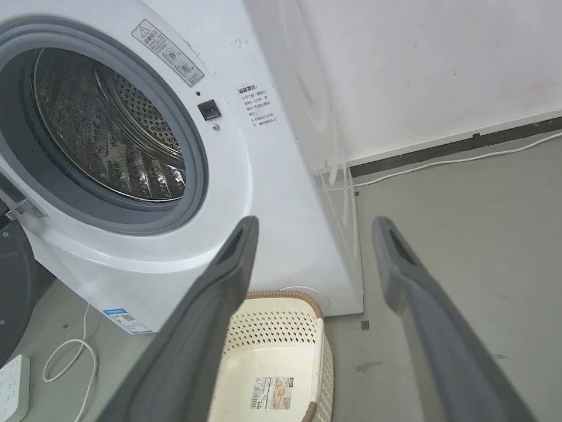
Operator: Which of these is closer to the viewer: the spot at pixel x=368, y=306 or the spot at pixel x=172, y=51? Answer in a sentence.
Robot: It's the spot at pixel x=172, y=51.
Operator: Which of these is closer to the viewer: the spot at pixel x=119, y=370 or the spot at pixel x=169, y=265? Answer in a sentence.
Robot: It's the spot at pixel x=169, y=265.
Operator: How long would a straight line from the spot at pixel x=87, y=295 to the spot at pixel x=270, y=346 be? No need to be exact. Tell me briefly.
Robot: Somewhere around 17 in.
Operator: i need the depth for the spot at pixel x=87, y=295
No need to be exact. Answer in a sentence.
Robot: The depth is 26 in.
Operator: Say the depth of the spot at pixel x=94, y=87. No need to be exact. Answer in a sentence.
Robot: It's about 24 in away.
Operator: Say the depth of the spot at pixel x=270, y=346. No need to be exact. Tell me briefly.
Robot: Maybe 24 in.
